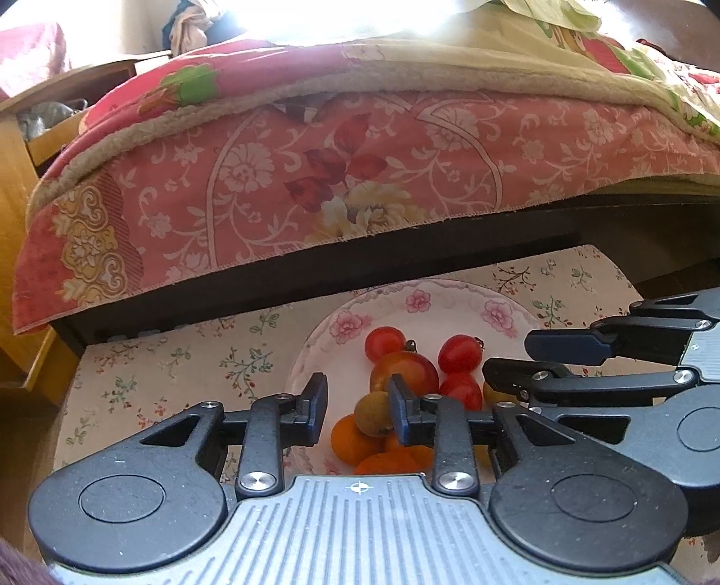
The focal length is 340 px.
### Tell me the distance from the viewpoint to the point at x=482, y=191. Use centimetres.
Around 26.0 centimetres.

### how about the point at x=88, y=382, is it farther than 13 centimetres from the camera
Yes.

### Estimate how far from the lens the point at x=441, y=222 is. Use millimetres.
It's about 273 millimetres away.

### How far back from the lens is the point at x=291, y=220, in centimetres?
25.6 centimetres, roughly.

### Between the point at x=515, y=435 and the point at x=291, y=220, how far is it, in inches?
Straight line: 8.9 inches.

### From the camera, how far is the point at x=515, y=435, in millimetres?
I'd say 77 millimetres.

